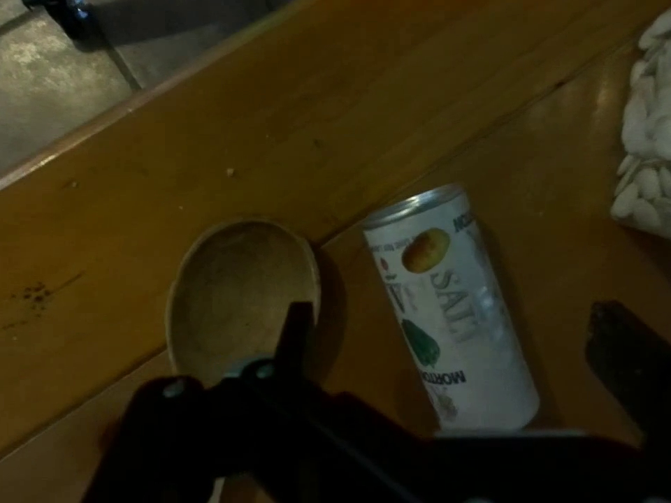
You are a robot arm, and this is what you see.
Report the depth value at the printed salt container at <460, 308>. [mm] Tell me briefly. Around 172 millimeters.
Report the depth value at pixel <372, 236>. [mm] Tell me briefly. Around 178 millimeters.
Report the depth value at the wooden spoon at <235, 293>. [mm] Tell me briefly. Around 193 millimeters.
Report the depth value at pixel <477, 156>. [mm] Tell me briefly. Around 210 millimeters.
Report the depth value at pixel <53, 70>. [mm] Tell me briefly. Around 975 millimeters.
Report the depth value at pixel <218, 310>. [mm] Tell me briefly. Around 192 millimeters.
